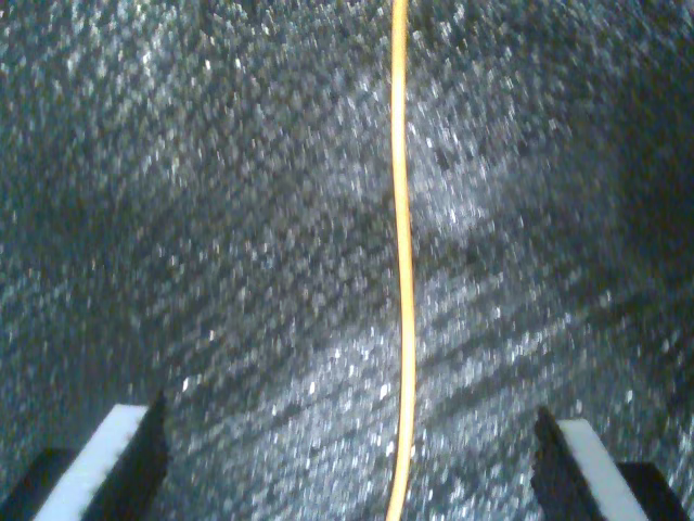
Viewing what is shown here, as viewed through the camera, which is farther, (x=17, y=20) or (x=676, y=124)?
(x=676, y=124)

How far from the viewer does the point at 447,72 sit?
28.6 cm

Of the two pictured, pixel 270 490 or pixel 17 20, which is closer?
pixel 17 20

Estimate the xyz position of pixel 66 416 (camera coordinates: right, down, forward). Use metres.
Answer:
(-0.126, 0.069, 0.291)

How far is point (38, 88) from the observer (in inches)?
10.70

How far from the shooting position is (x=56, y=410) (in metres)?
0.290

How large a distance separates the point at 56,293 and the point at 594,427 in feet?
0.809

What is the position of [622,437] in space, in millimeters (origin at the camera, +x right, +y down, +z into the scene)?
(124, 83, 309)

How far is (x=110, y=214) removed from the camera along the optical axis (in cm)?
28.1

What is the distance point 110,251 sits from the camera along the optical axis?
28.3 centimetres

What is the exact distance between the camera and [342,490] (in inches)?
11.99

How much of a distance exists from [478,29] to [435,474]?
19.9cm

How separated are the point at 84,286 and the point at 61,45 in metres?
0.099

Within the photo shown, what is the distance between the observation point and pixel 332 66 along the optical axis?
28.1 centimetres

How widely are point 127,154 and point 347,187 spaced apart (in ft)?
0.306

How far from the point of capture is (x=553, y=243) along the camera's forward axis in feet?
0.977

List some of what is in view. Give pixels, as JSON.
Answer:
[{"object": "cable", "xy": [403, 271]}]
